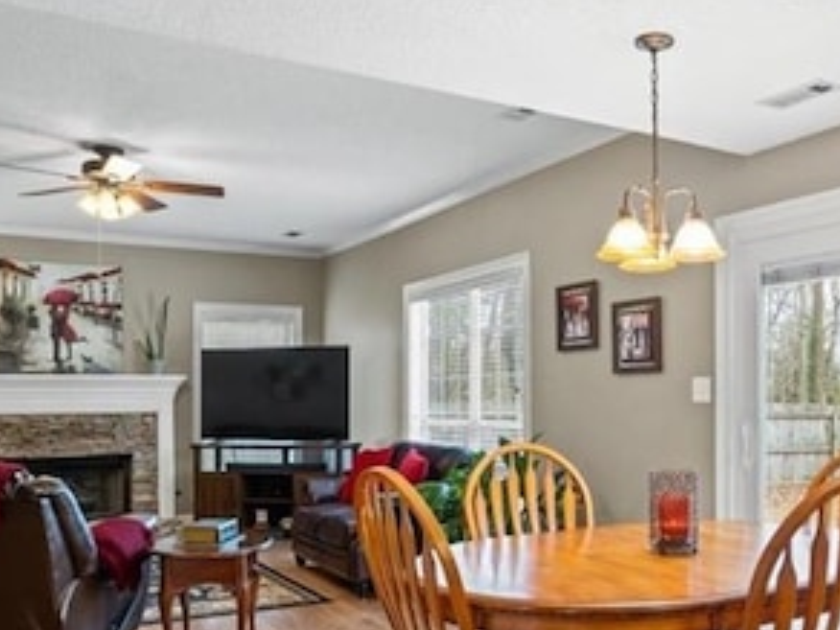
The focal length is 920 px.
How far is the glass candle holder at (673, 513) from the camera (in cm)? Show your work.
Endpoints: (672, 470), (674, 555)
Actual size ~ 24.7 cm
Size in pixels = sqrt((674 - 672)**2 + (555 - 470)**2) = 85 px
Depth = focal length * actual size / size in pixels = 920 * 24.7 / 85 = 267.3 cm
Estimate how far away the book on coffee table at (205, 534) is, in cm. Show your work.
Endpoints: (178, 535), (239, 533)
Actual size ~ 27.0 cm
Size in pixels = sqrt((239 - 178)**2 + (535 - 533)**2) = 61 px
Depth = focal length * actual size / size in pixels = 920 * 27.0 / 61 = 407.2 cm
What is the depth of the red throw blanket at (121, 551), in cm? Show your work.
Endpoints: (121, 515), (121, 587)
Actual size ~ 31.9 cm
Size in pixels = 587 - 515 = 72 px
Depth = focal length * actual size / size in pixels = 920 * 31.9 / 72 = 407.6 cm
